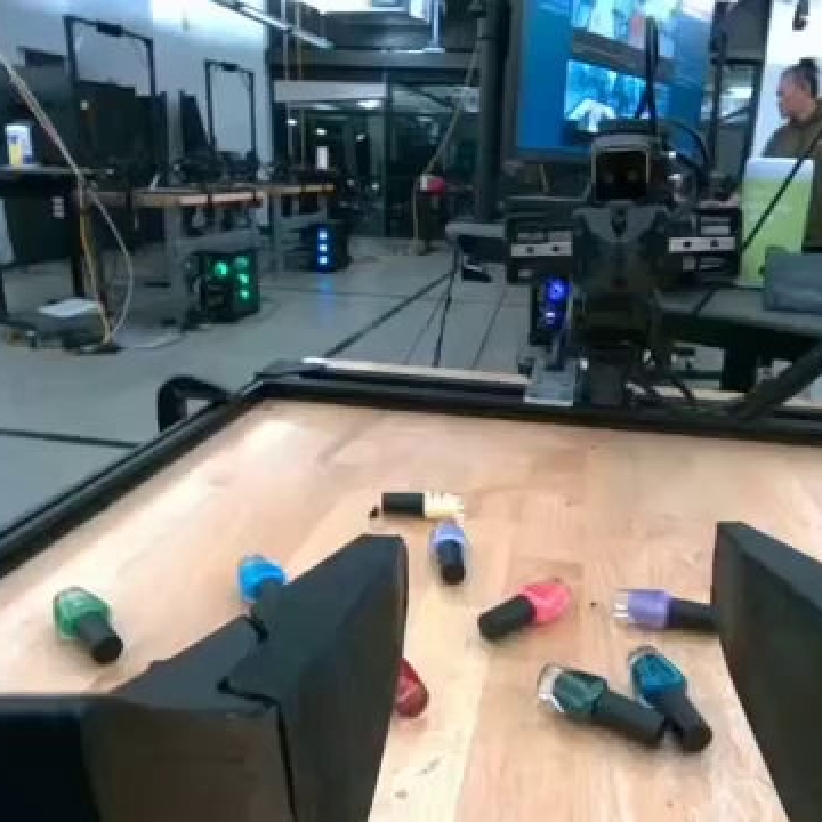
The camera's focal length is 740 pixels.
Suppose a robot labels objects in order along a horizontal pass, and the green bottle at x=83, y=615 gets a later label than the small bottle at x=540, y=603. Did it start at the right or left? right
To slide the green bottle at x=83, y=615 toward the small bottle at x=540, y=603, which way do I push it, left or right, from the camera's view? right
